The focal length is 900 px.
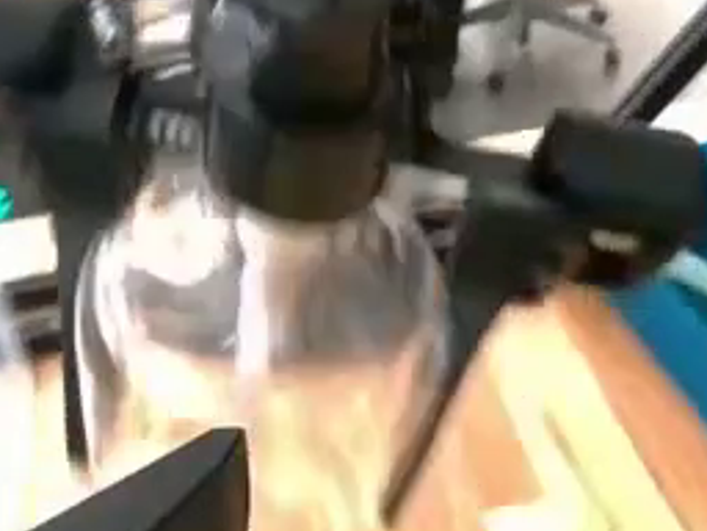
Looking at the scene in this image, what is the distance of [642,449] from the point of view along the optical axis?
46.3 centimetres

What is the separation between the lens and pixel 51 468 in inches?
20.23

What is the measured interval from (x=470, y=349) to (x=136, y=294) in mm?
78

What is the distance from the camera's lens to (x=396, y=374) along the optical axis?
0.202 m

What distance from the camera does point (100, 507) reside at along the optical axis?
82mm

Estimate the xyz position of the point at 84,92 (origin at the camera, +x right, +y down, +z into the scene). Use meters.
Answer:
(-0.060, -0.039, 0.211)

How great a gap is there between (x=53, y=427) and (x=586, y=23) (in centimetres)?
291.4

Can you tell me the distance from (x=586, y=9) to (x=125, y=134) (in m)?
3.299

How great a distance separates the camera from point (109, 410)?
208 mm

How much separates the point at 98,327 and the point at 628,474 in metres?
0.330

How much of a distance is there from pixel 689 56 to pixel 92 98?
47.3 cm

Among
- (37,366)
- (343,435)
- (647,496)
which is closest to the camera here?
(343,435)

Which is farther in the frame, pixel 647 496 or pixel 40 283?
pixel 40 283

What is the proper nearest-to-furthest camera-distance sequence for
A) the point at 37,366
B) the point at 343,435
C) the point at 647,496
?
1. the point at 343,435
2. the point at 647,496
3. the point at 37,366

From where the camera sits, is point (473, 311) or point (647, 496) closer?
point (473, 311)

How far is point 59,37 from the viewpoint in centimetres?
21.1

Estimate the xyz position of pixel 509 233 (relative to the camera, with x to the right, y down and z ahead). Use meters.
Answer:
(0.036, -0.007, 0.204)

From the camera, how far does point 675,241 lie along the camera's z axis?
20.8 centimetres

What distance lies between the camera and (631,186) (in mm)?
203

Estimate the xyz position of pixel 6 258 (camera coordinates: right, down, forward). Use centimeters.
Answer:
(-25.6, -0.4, 69.3)

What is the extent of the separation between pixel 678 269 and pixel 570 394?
113 millimetres

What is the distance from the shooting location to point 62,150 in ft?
0.672

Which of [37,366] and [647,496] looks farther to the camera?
[37,366]
